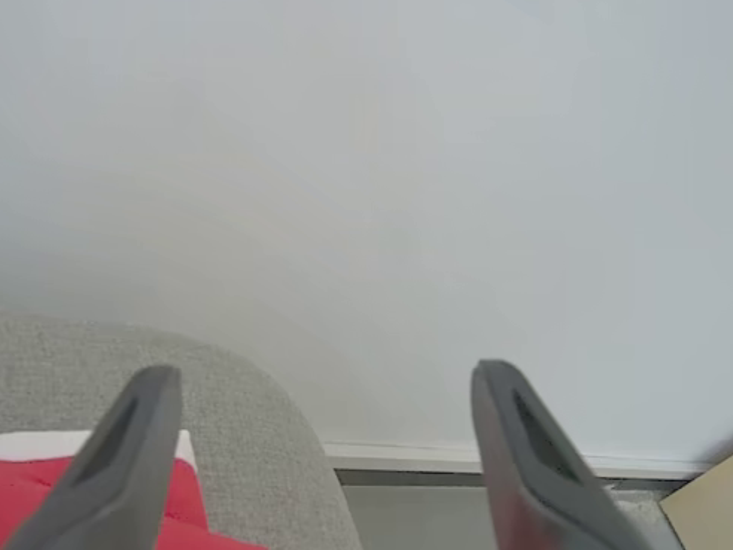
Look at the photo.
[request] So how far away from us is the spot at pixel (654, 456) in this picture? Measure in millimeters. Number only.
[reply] 824
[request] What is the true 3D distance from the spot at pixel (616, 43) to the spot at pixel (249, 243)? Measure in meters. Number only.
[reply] 0.253
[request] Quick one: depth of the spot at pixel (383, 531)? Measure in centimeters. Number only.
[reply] 62.6
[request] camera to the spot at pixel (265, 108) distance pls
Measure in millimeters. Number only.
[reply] 407
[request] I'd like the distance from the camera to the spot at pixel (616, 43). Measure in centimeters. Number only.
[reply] 43.9
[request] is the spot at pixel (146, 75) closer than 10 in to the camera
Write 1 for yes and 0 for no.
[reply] 0
